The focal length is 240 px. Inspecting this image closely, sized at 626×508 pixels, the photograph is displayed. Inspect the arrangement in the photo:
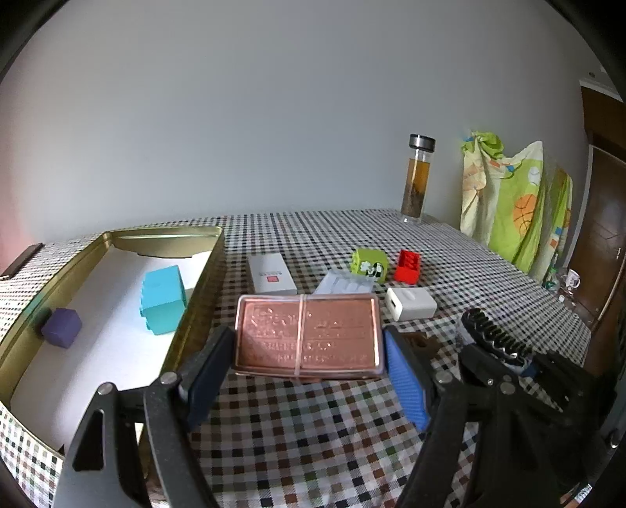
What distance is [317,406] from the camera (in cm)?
14.7

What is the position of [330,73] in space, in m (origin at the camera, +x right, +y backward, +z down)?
(0.052, -0.396, -0.425)

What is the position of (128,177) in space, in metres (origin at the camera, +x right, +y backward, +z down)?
(-0.381, -0.381, -0.191)

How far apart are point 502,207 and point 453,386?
0.844 meters

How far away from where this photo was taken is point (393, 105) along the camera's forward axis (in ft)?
1.534

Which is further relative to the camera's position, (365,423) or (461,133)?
(461,133)

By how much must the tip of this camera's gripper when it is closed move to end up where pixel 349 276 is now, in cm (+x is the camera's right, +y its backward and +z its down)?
(4.7, -12.9, -2.4)

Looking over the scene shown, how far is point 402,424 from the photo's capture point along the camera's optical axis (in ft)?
0.431

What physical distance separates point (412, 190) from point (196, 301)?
1.720ft

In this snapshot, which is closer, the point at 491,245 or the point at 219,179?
the point at 219,179

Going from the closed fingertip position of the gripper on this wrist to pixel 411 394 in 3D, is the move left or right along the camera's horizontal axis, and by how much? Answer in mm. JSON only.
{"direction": "right", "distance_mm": 37}

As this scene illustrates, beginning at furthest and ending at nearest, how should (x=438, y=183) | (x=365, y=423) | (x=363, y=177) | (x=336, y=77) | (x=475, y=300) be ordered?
1. (x=438, y=183)
2. (x=363, y=177)
3. (x=336, y=77)
4. (x=475, y=300)
5. (x=365, y=423)

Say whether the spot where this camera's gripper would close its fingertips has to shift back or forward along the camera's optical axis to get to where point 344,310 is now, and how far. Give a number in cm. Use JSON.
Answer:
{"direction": "back", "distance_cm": 1.8}

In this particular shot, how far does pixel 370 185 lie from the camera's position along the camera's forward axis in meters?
0.562

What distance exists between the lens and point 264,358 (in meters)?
0.104

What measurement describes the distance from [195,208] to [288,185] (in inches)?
8.29

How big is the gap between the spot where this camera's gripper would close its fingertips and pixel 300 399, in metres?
0.063

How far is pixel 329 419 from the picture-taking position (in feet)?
0.452

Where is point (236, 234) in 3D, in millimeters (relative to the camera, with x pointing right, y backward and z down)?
(-121, -402, -57)

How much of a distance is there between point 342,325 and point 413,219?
51.6cm

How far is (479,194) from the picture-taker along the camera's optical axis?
22.28 inches

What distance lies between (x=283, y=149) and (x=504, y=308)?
500 millimetres

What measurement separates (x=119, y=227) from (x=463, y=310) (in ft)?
2.182

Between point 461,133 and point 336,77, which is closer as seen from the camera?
point 336,77

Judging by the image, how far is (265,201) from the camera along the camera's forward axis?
0.508 metres

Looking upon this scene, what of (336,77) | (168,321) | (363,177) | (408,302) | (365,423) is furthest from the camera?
(363,177)

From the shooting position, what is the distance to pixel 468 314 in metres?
0.154
